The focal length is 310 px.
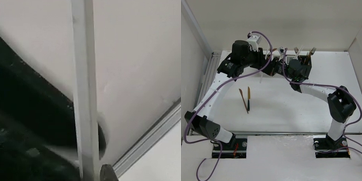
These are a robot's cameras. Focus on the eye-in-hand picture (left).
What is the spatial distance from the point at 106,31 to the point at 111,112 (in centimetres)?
17.9

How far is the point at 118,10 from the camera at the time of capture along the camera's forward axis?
624mm

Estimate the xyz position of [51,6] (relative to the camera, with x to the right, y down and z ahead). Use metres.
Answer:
(-0.071, -0.150, 0.596)

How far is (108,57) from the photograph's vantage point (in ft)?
2.141

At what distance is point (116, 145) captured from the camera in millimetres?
733

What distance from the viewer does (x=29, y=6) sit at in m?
0.588

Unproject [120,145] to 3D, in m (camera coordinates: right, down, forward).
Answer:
(0.072, 0.131, 0.736)

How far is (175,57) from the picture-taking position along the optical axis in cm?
68.3

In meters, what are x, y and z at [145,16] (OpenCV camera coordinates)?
(0.111, -0.146, 0.638)

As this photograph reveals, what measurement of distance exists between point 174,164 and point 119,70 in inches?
9.41

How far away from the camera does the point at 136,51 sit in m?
0.660

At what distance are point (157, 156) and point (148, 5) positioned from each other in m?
0.297

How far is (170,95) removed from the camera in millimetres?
716

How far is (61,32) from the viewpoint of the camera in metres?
0.616

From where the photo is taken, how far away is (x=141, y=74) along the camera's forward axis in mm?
681
